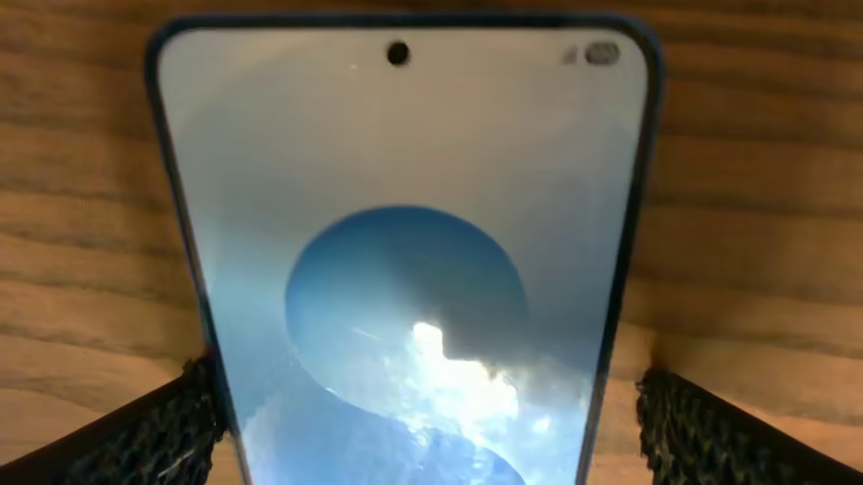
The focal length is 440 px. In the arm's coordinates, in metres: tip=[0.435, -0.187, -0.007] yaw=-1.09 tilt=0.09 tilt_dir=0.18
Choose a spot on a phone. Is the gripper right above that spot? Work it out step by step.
Phone: at (406, 152)
Where the gripper would land: (430, 397)
Error right in the picture ~ -0.004 m
Error up in the picture ~ 0.054 m
Picture right, in the arm's axes = (cos(yaw), sin(yaw)) = (cos(-1.09), sin(-1.09)) = (0.462, -0.887)
Picture up, in the arm's axes = (-sin(yaw), cos(yaw)) = (0.887, 0.462)
Move = error right * picture right + error up * picture up = -0.004 * (0.462, -0.887) + 0.054 * (0.887, 0.462) = (0.046, 0.028) m
New position = tip + move = (0.435, -0.187) + (0.046, 0.028) = (0.481, -0.159) m
Distance to move = sqrt(0.046**2 + 0.028**2) = 0.054 m
Lined up (within 0.02 m)? 0.054 >= 0.02, so no
